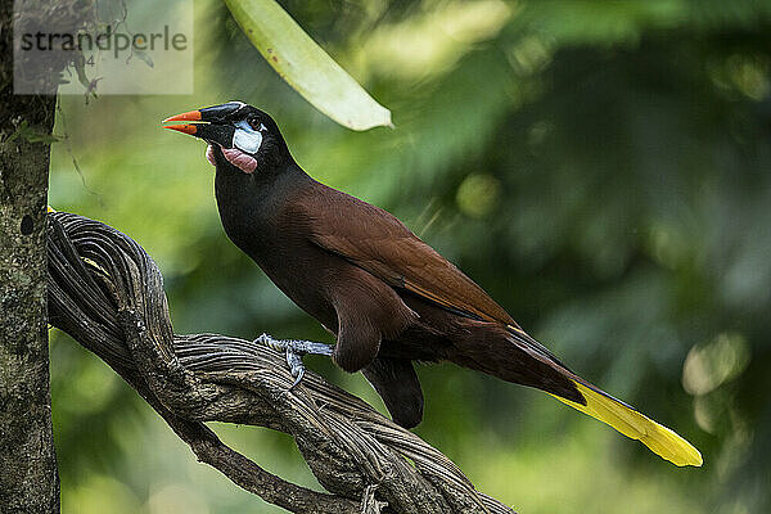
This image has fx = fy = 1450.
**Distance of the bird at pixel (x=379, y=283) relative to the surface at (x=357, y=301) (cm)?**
3.0 centimetres.

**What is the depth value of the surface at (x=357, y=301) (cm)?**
102.9 centimetres.

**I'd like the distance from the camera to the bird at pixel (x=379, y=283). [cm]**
105.2 centimetres.

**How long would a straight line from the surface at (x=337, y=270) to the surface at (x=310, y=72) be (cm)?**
20.0 centimetres.

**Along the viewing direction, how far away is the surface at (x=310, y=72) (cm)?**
89.2 centimetres.

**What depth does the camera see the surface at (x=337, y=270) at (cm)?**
104.9 centimetres.

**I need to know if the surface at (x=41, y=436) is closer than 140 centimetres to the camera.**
Yes.

